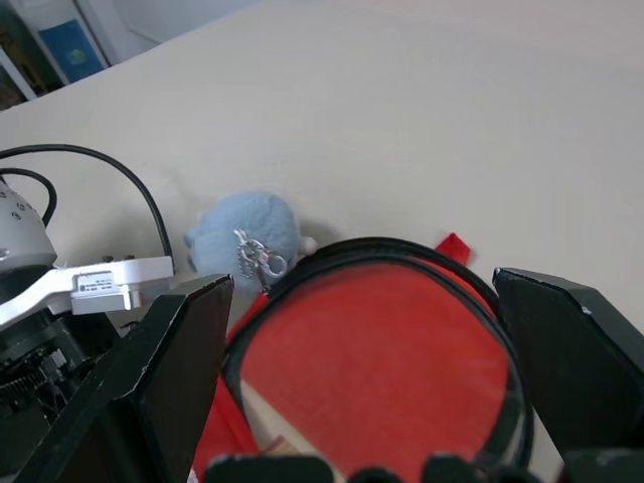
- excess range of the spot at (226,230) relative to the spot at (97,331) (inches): 1.9
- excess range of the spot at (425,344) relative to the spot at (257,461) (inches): 7.6
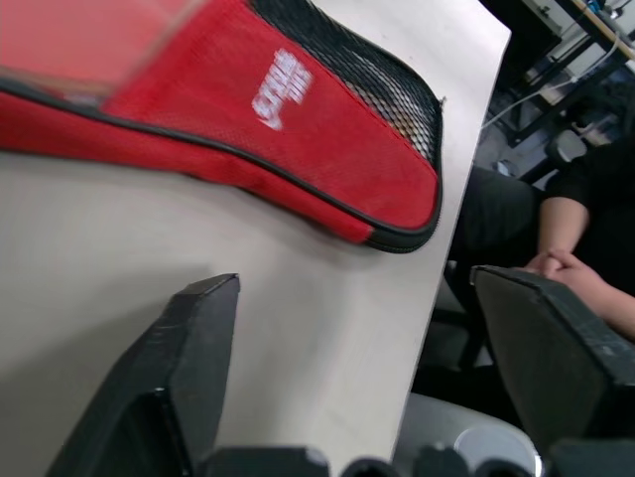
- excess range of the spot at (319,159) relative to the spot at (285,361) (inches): 1.0
